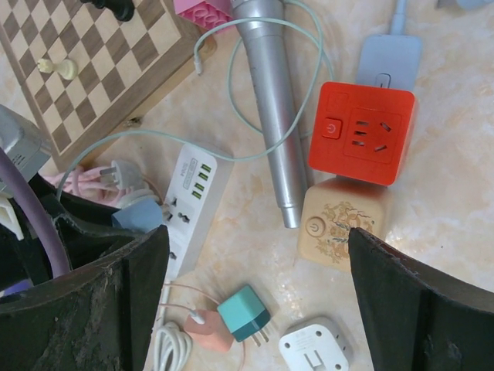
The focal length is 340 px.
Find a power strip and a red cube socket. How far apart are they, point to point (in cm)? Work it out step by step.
Power strip: at (202, 171), depth ~ 34.3 cm
Red cube socket: at (363, 120), depth ~ 21.2 cm
Difference in the image plane ~ 13.0 cm
Depth difference = 34.3 - 21.2 = 13.1 cm
Total distance = sqrt(difference in the image plane**2 + depth difference**2) = sqrt(13.0**2 + 13.1**2) = 18.5 cm
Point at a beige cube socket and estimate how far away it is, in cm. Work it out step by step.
Location: (345, 202)
Edge pixels: (302, 216), (384, 231)
Span in pixels = sqrt((384 - 302)**2 + (231 - 216)**2) = 83 px
Real span ~ 5.6 cm
Depth = focal length * real span / span in pixels = 340 * 5.6 / 83 = 22.9 cm
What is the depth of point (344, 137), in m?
0.218
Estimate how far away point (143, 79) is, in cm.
36.9
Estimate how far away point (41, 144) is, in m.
0.198
